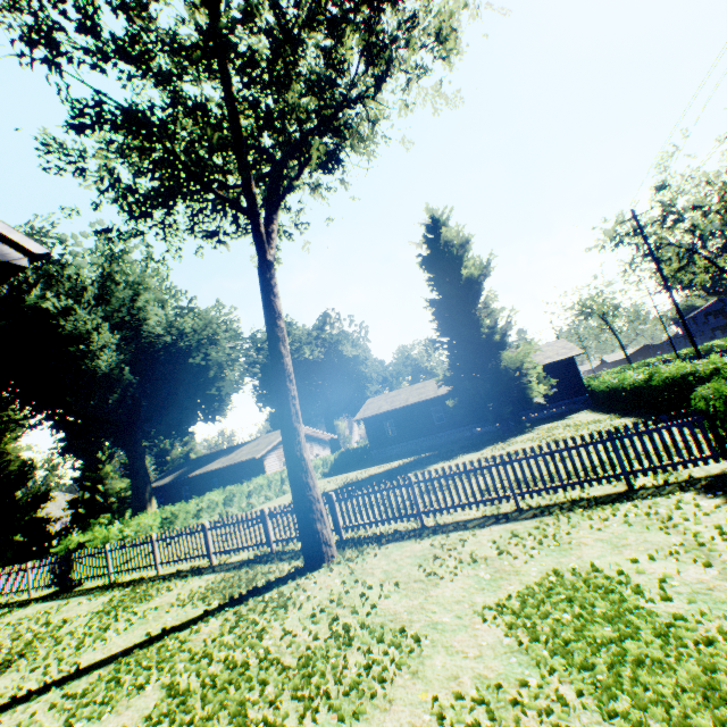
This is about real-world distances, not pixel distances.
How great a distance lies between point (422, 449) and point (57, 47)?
3377 cm

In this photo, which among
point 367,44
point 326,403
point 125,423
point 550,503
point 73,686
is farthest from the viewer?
point 326,403

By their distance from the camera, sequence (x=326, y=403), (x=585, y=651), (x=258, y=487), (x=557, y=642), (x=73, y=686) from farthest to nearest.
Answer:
(x=326, y=403)
(x=258, y=487)
(x=73, y=686)
(x=557, y=642)
(x=585, y=651)

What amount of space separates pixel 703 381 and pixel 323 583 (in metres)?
14.9

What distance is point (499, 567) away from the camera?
6227 mm

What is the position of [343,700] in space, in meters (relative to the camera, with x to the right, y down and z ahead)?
(-0.22, 3.77, 4.07)

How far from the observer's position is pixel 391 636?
5.05m

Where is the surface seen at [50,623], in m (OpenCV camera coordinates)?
(-8.84, 7.33, 10.27)

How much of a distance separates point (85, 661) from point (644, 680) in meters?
9.32

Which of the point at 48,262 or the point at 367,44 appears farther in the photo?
the point at 48,262

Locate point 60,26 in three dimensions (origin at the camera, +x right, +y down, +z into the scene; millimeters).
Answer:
(-5098, -5672, 6121)

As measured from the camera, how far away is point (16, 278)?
85.6 ft

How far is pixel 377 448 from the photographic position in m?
36.7

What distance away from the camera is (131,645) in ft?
23.8

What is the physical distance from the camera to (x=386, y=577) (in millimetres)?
7117

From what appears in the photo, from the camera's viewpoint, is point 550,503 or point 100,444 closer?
point 550,503

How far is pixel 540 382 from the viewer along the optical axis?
27.7 meters

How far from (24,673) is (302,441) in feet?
23.4

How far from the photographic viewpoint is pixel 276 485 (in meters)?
27.8

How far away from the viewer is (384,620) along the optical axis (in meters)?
5.52

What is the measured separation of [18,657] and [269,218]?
41.9 ft

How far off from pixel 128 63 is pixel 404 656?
11242mm

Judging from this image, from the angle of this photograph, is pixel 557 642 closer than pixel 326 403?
Yes
